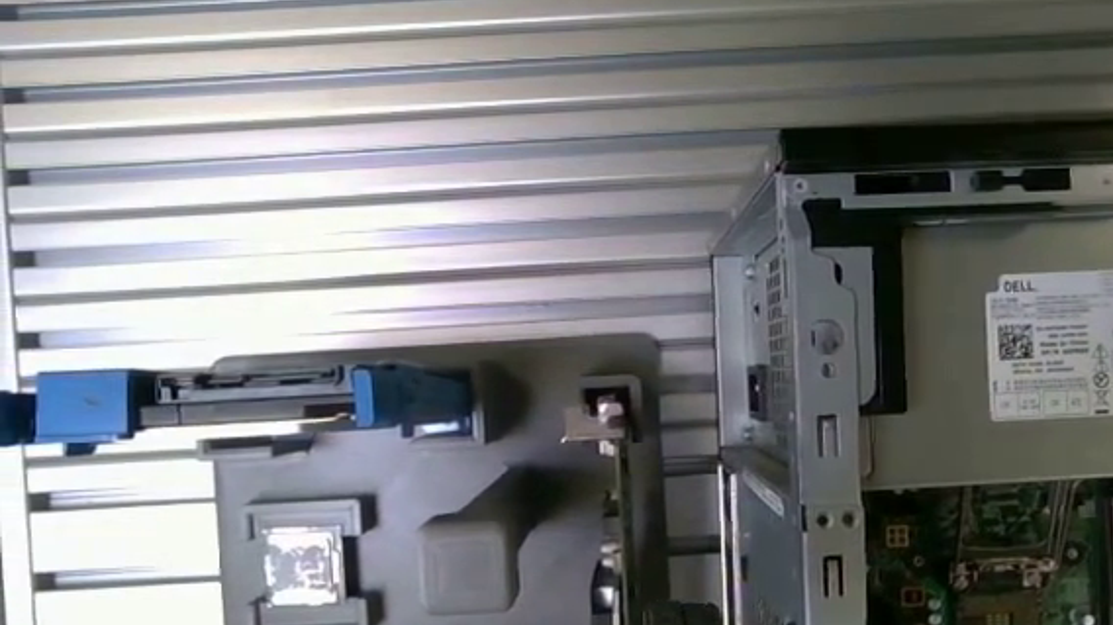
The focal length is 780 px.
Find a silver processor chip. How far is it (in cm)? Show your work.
Pixel: (302, 555)
Opposite edges: (265, 567), (343, 567)
Size in pixels = 343 - 265 = 78 px
Physical size ≈ 3.7 cm
Depth = focal length · physical size / size in pixels = 780 · 3.7 / 78 = 37.0 cm
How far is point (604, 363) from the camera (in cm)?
37.4
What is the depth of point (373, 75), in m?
0.376
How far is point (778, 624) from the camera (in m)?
0.246
